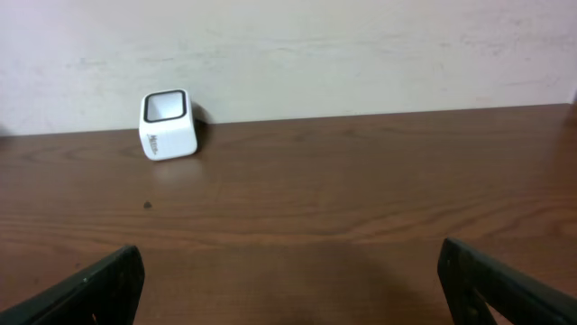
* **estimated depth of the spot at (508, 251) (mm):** 284
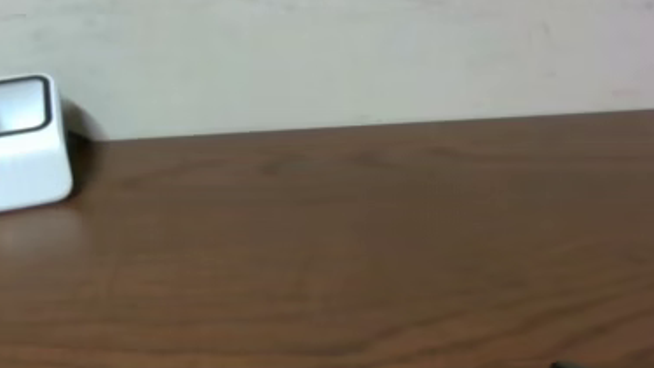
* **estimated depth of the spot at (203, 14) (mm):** 532
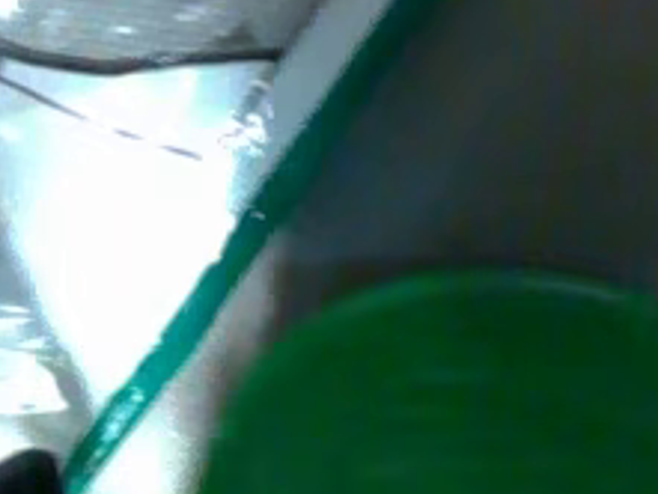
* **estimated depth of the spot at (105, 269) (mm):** 92
